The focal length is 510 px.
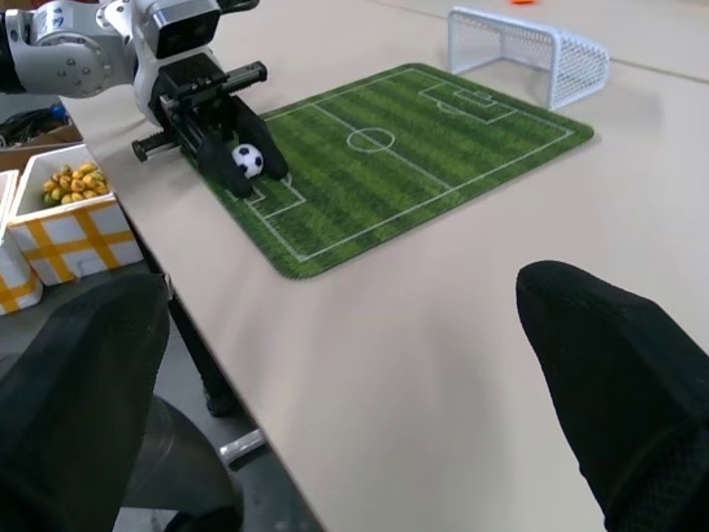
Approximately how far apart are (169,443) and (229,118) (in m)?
0.307

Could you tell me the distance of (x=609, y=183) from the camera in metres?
0.299

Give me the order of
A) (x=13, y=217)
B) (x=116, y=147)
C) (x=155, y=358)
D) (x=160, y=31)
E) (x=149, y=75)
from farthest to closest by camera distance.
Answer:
(x=13, y=217)
(x=116, y=147)
(x=149, y=75)
(x=160, y=31)
(x=155, y=358)

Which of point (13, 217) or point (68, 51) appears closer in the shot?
point (68, 51)

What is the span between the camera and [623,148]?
326 millimetres

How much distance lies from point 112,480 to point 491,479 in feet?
0.442

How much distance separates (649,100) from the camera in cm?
37.2

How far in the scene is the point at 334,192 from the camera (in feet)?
1.038

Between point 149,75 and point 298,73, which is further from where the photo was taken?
point 298,73

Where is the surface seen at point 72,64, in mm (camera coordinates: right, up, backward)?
(-211, 151, -365)

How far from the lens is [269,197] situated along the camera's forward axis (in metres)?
0.320

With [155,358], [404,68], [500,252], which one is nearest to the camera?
[155,358]

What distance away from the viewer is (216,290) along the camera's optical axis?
26.2 centimetres

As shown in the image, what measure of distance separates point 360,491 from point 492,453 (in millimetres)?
48

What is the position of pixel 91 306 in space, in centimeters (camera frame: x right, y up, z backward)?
(-4.0, -0.6, -7.5)

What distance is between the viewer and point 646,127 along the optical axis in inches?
13.53

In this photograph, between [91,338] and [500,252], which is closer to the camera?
[91,338]

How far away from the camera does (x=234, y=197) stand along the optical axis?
32.4 cm

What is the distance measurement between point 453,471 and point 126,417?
129 mm

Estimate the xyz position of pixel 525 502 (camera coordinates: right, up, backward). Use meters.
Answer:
(0.054, -0.076, -0.169)

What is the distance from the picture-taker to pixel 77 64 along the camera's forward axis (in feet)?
1.195

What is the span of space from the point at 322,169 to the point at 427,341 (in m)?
0.160

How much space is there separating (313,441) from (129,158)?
28.7cm
